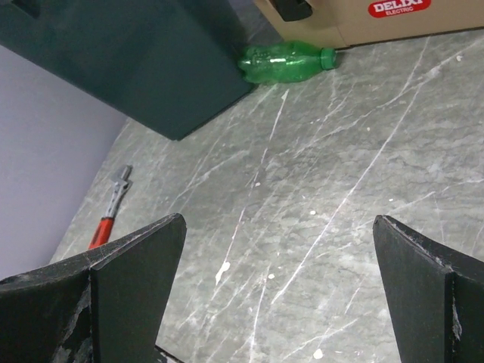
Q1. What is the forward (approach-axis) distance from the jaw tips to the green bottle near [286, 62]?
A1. 0.396 metres

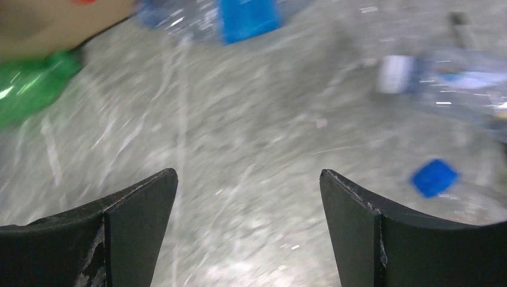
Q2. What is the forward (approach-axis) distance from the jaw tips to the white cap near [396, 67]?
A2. 0.103 metres

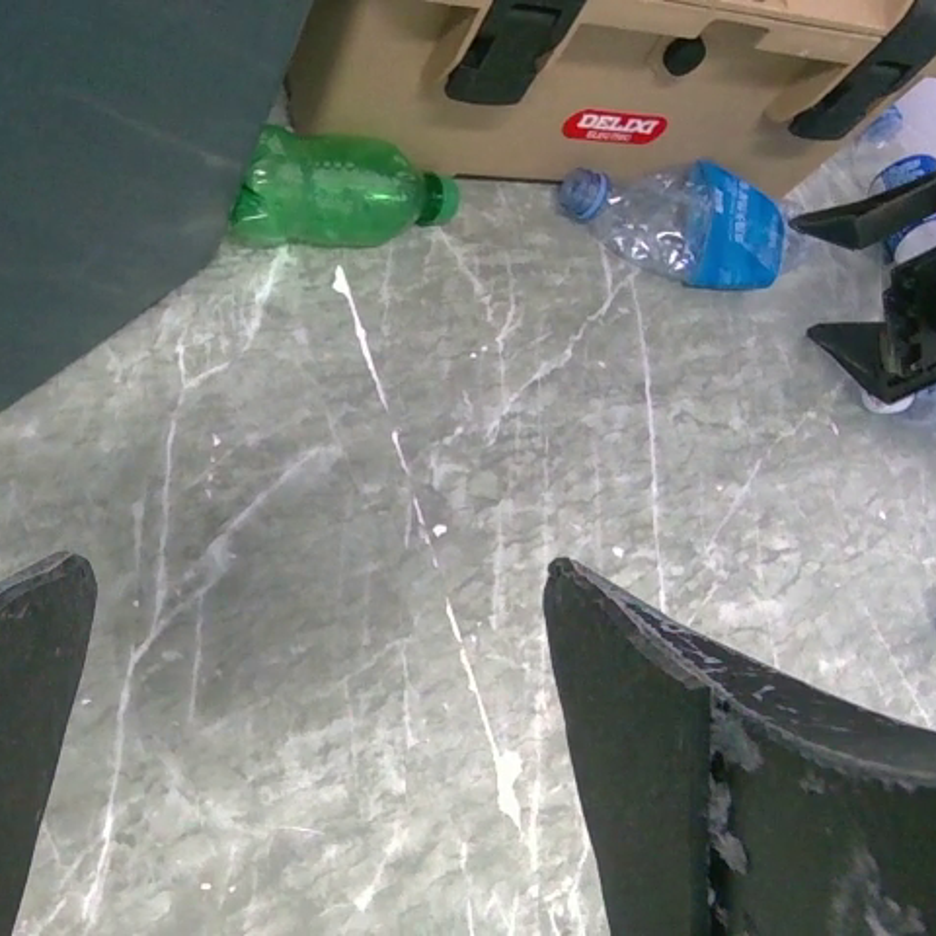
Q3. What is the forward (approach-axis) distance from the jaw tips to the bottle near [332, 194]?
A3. 0.345 metres

